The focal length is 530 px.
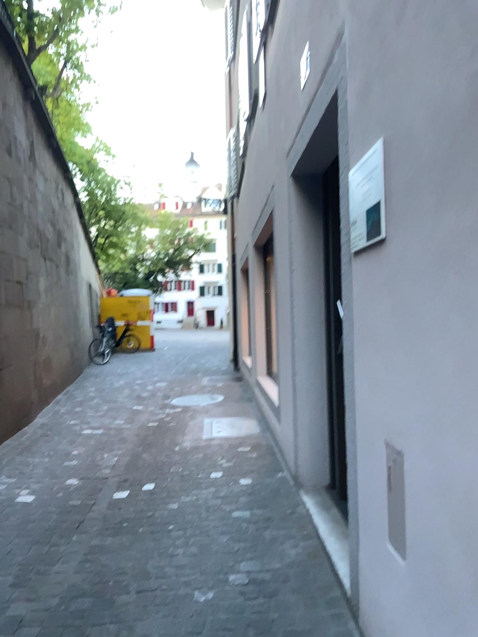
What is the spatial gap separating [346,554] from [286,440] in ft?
6.06

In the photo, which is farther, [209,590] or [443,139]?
[209,590]

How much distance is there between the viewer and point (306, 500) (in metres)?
3.42

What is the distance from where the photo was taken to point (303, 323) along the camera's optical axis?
3561 mm

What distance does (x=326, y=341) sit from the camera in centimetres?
341

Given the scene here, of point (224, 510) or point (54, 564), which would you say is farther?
point (224, 510)

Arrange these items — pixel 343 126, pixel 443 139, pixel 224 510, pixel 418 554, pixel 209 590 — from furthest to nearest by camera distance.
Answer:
pixel 224 510
pixel 209 590
pixel 343 126
pixel 418 554
pixel 443 139

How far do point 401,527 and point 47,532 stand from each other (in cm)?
241

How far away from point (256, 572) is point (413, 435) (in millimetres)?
1560

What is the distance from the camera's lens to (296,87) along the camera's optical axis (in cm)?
295

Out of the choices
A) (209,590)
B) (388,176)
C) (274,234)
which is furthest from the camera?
(274,234)

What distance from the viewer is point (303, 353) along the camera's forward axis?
3.57 meters

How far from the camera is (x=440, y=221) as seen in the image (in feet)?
3.81

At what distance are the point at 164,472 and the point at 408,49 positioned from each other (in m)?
3.60

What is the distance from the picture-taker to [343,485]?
2.90 metres

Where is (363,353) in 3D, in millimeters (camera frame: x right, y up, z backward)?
(424, -141, -1799)

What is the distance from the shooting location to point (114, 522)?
10.7ft

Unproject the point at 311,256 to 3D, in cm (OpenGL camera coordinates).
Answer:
(48, 36, -350)

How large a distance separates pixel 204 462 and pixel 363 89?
340 centimetres

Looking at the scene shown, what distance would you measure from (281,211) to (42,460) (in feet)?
9.63

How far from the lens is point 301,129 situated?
2611 millimetres

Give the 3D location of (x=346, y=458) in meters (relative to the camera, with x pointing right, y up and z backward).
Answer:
(0.41, -0.55, -2.02)
